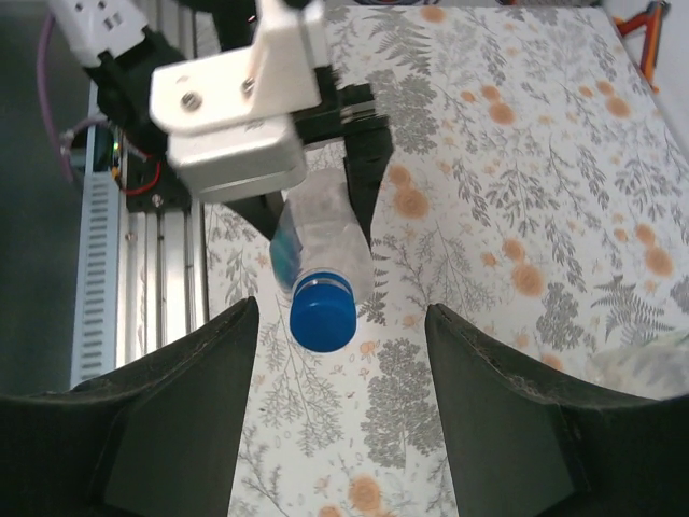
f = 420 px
Along the camera's viewing axis, the blue cap is 186 mm out.
The true width of the blue cap is 29 mm.
Going straight from the bottle at (321, 261) to the blue cap at (324, 309) covers 34 mm.
